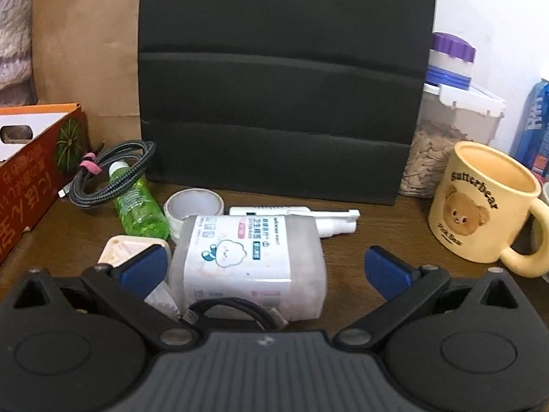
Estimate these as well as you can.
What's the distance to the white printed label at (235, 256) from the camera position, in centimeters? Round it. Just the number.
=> 16
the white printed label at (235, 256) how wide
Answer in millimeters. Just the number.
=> 57
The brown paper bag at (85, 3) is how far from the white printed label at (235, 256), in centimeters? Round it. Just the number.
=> 33
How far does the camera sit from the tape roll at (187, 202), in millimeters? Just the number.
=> 241
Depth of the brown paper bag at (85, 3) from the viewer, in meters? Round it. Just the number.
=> 0.27
